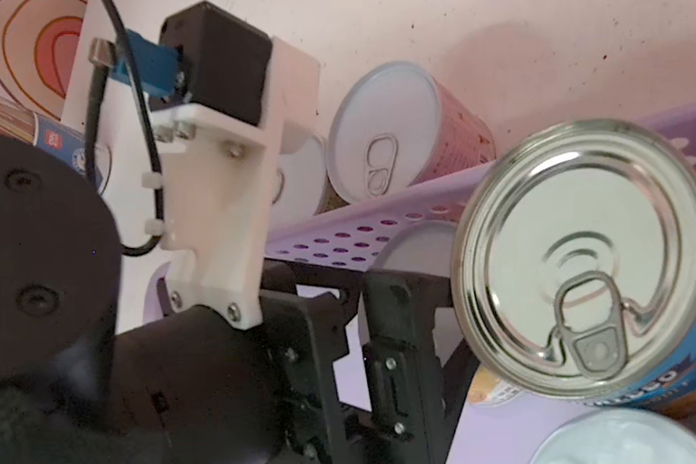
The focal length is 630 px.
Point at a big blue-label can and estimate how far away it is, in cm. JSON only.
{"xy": [585, 256], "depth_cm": 20.6}
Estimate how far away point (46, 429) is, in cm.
12.1
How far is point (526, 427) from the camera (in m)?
0.323
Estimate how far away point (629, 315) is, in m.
0.194
